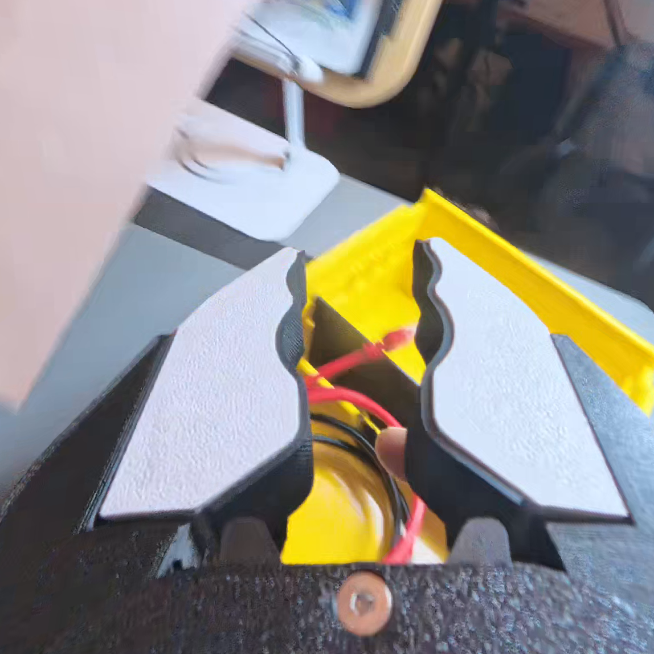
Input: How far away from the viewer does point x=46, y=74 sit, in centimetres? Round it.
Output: about 12cm
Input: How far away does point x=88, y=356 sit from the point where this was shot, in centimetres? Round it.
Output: about 34cm
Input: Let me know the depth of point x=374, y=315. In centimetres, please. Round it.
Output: about 41cm
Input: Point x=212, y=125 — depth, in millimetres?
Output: about 523mm
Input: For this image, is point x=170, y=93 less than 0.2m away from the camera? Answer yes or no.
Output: yes
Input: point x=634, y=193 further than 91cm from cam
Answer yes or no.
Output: yes
